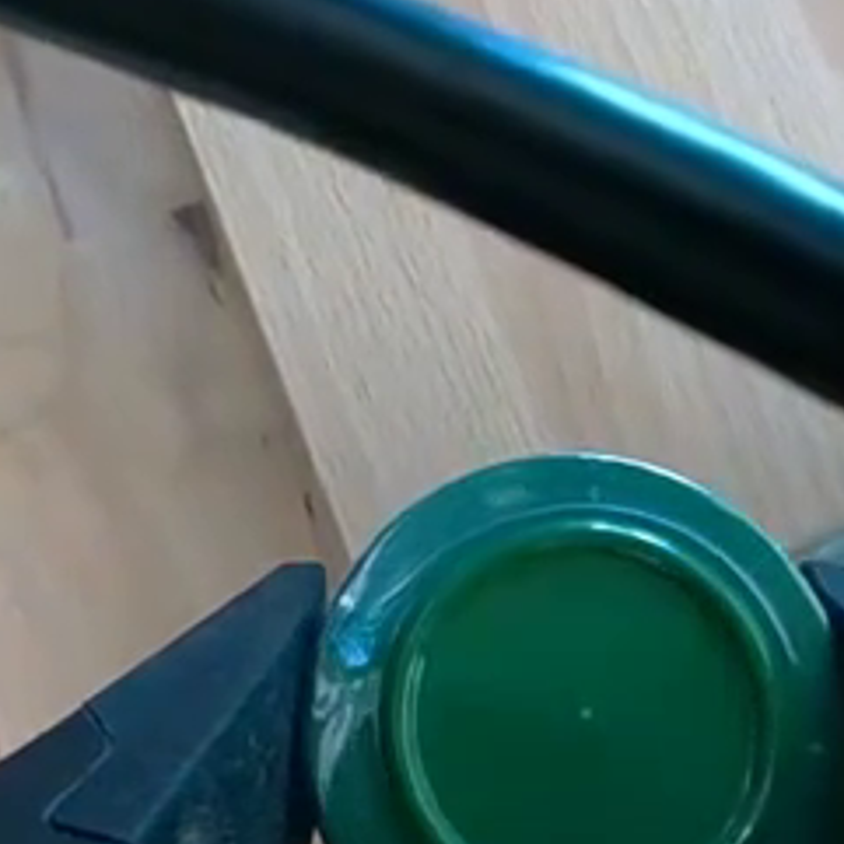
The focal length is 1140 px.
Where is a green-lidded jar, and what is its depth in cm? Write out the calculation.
Location: (583, 758)
Endpoints: (315, 779), (839, 705)
Apparent span = √((839 − 315)² + (779 − 705)²) = 529 px
True span ≈ 4.2 cm
Distance = focal length × true span ÷ apparent span = 1140 × 4.2 ÷ 529 = 9.1 cm
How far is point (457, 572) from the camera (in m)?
0.09
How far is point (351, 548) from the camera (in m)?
0.20
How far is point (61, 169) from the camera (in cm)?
24.3
